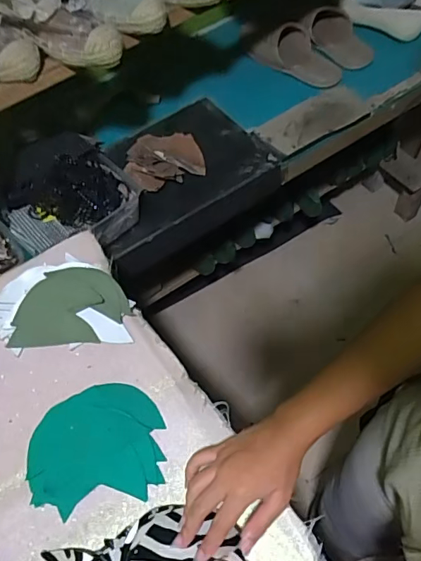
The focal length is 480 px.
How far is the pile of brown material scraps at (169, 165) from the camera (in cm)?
84.8
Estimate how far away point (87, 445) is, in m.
0.487
